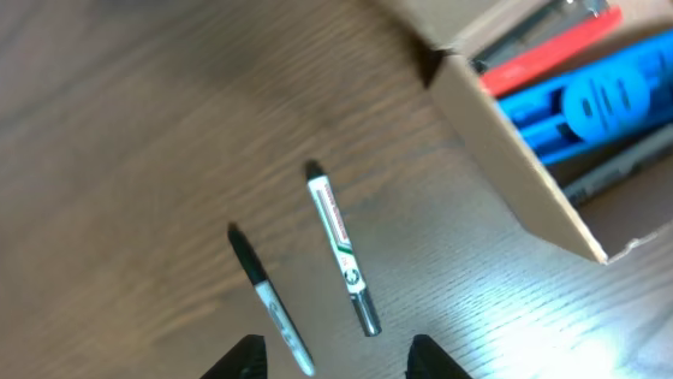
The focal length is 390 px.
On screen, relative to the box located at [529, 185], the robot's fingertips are lower.
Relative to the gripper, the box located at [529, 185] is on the right.
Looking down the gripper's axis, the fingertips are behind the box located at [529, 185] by 13.5 cm.
